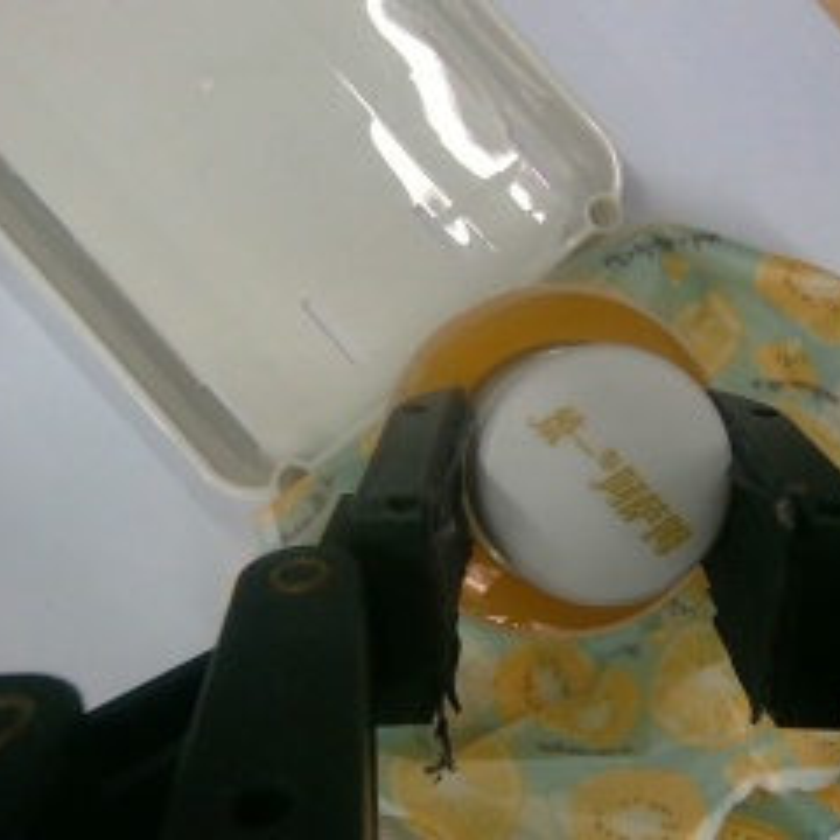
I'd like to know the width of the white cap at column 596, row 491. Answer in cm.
roughly 3.2 cm
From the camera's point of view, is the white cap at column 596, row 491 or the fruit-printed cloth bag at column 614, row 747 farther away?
The fruit-printed cloth bag is further.
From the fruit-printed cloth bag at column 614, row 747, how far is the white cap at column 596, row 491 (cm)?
My estimate is 19.8 cm.
